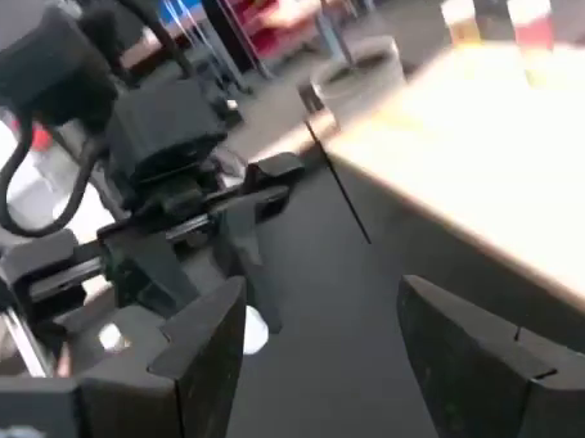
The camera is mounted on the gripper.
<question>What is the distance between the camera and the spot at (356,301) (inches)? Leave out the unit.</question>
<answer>18.4</answer>
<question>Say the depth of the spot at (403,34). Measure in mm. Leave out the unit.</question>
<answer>3601</answer>
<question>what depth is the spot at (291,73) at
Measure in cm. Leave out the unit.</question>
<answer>420.8</answer>
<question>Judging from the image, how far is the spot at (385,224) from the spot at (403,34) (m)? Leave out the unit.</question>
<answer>3.552</answer>
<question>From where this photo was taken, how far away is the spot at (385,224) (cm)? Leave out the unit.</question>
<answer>54.1</answer>
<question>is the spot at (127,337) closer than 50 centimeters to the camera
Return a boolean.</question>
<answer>False</answer>
